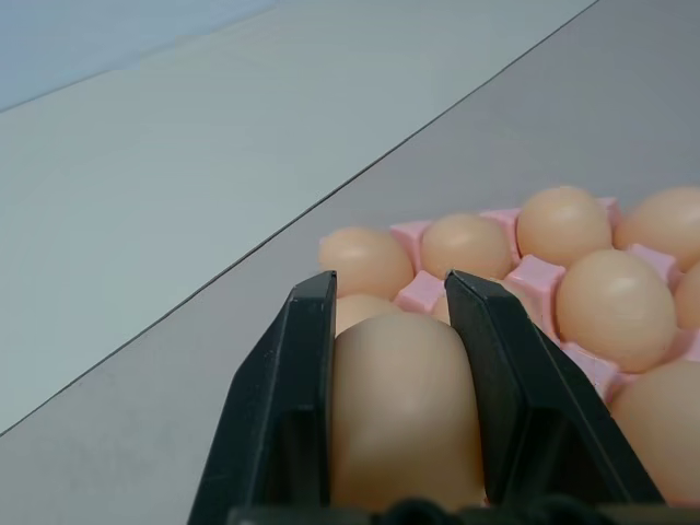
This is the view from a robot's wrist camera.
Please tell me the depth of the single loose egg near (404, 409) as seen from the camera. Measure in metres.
0.071 m

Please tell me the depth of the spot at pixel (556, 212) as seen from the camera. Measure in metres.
0.183 m

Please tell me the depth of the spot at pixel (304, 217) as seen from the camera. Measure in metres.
0.276 m

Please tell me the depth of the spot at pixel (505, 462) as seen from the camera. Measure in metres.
0.064 m

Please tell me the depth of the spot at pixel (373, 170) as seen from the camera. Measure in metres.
0.306 m

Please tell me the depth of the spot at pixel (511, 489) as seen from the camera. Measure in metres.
0.065 m

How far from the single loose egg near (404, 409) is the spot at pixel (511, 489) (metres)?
0.020 m

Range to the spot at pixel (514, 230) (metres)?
0.197 m

